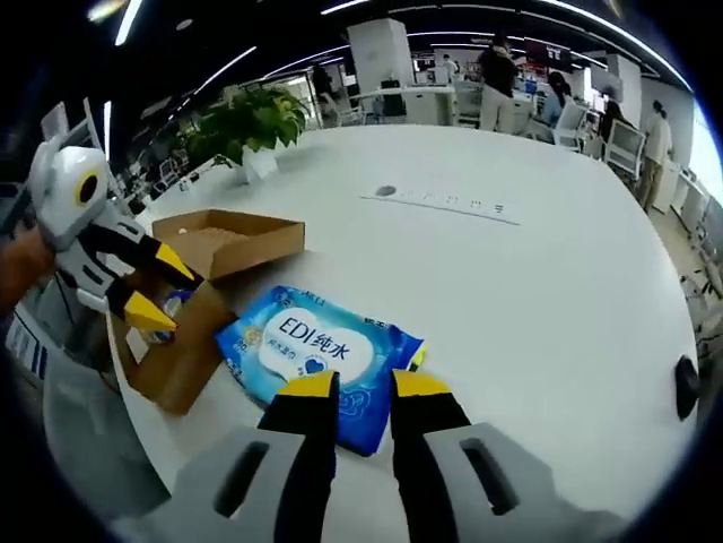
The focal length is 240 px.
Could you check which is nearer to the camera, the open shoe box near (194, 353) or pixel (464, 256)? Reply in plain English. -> Between the open shoe box near (194, 353) and pixel (464, 256), the one more in the foreground is the open shoe box near (194, 353).
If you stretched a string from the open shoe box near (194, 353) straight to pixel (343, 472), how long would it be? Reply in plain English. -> Between the open shoe box near (194, 353) and pixel (343, 472), the distance is 19.3 centimeters.
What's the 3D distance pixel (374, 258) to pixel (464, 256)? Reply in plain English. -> The straight-line distance between pixel (374, 258) and pixel (464, 256) is 11.9 centimeters.
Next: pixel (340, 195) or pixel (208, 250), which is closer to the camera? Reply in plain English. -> In this photo, of pixel (340, 195) and pixel (208, 250), the one closer to the camera is pixel (208, 250).
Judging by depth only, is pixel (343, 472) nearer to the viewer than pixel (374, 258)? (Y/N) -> Y
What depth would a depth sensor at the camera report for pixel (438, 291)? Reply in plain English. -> From where the picture was taken, pixel (438, 291) is about 25.9 centimeters away.
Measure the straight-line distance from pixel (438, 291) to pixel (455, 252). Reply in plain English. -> The estimated distance from pixel (455, 252) to pixel (438, 291) is 6.9 centimeters.
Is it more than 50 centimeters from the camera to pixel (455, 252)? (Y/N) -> N
